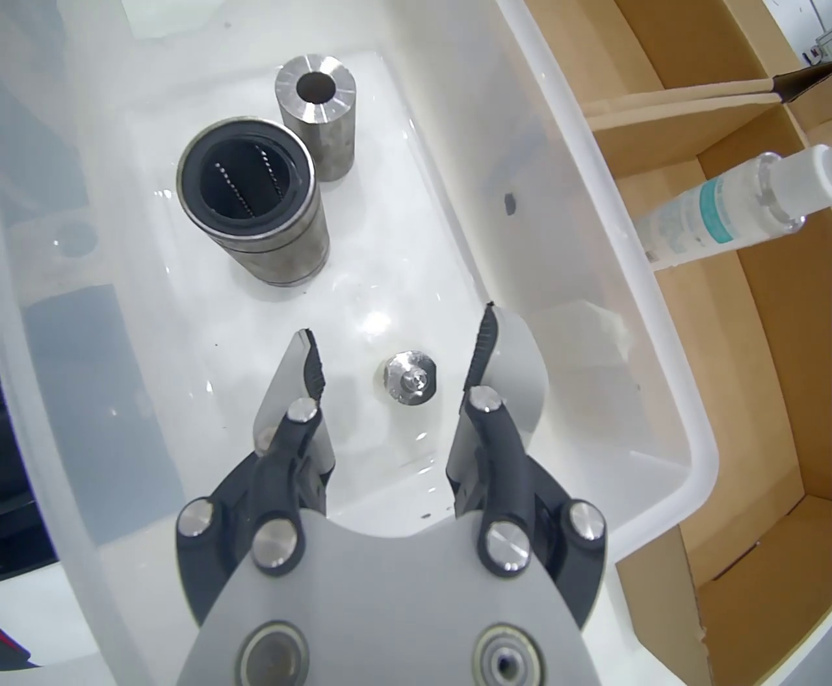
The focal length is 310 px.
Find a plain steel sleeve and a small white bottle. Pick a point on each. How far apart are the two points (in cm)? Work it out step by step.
Plain steel sleeve: at (318, 117), depth ≈ 14.3 cm
Small white bottle: at (728, 209), depth ≈ 12.9 cm
Offset across the image ≈ 19.6 cm
Depth offset = 14.3 - 12.9 = 1.4 cm
Distance = √(offset across the image² + depth offset²) = √(19.6² + 1.4²) = 19.6 cm
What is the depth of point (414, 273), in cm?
19.4
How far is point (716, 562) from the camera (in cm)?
20.2
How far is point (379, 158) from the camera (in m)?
0.197
